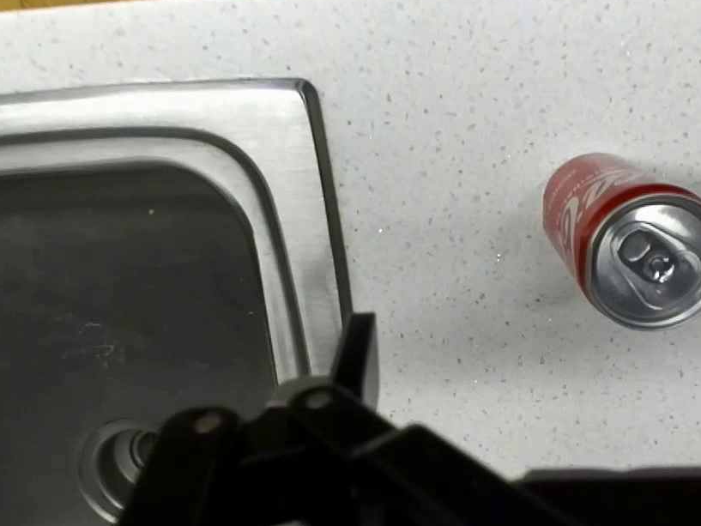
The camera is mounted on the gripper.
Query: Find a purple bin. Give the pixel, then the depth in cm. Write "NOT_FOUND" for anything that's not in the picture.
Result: NOT_FOUND
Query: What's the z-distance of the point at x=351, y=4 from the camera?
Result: 32.3 centimetres
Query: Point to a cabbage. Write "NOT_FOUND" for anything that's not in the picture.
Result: NOT_FOUND
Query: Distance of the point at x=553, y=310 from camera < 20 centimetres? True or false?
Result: false
